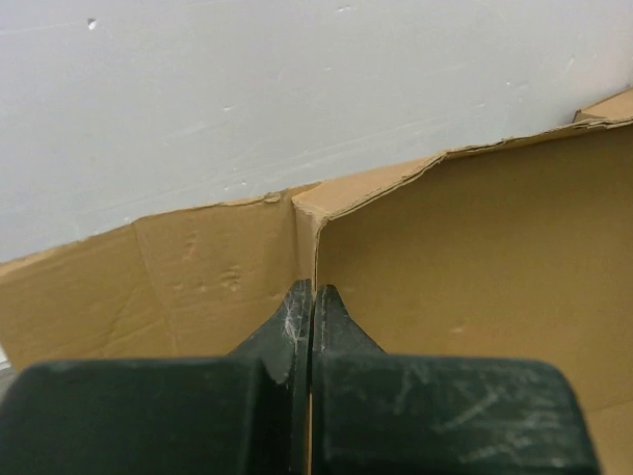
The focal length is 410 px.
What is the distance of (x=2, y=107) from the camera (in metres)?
0.272

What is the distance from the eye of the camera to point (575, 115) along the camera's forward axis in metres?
0.519

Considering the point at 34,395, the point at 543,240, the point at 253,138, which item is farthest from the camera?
the point at 253,138

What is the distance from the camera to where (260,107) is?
0.353 m

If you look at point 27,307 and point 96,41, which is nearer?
point 27,307

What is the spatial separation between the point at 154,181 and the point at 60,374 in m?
0.334

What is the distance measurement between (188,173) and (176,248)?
0.196m

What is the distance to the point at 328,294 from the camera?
132 mm

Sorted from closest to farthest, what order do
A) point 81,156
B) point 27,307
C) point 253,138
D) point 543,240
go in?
point 27,307 < point 543,240 < point 81,156 < point 253,138

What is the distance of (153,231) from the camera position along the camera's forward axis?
0.168m

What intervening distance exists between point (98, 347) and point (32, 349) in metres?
0.024

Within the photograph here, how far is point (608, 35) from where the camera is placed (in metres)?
0.507

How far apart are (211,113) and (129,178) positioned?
85mm

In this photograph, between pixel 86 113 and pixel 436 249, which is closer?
pixel 436 249

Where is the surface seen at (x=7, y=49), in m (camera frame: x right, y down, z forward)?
(-0.199, -0.121, 0.260)

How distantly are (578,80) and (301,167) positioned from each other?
394 mm

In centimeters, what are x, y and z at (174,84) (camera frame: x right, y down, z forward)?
(-11.0, -11.8, 31.4)

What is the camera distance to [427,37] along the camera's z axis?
0.394 m

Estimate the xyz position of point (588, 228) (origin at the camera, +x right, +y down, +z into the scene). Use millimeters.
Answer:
(134, -5, 199)

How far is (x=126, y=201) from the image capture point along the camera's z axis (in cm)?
33.9

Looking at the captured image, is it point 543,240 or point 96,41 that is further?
point 96,41

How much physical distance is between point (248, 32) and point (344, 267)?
235mm

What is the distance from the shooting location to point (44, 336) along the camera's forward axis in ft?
0.531
